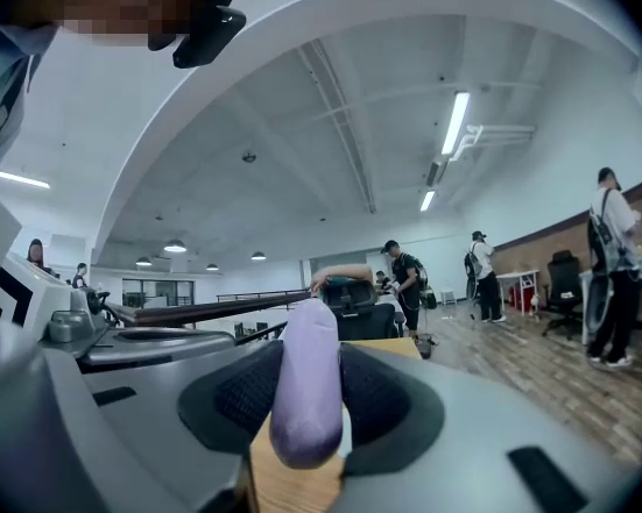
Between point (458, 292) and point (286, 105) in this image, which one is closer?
point (286, 105)

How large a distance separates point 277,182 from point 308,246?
2.745m

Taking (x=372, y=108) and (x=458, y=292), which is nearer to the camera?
(x=372, y=108)

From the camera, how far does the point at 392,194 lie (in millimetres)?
4971

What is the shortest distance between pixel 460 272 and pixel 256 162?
647.9cm

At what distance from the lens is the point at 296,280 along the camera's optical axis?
241.16 inches

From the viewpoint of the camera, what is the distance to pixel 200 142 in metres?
2.371

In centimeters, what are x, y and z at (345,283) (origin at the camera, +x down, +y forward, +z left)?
(15.8, 103.3, -14.6)

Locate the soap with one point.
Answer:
(310, 372)

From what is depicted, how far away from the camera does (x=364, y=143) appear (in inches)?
110.62

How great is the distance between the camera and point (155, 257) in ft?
16.585

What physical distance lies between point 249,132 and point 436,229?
579.9 cm

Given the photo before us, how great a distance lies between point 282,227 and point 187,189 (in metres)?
3.538

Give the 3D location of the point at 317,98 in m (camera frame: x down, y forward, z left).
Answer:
(-2.217, 1.992, 0.020)

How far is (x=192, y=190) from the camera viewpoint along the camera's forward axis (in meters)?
3.612

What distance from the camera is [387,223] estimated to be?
5768mm

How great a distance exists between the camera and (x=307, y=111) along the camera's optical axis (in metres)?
2.207

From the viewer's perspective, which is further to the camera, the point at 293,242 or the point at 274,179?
the point at 293,242
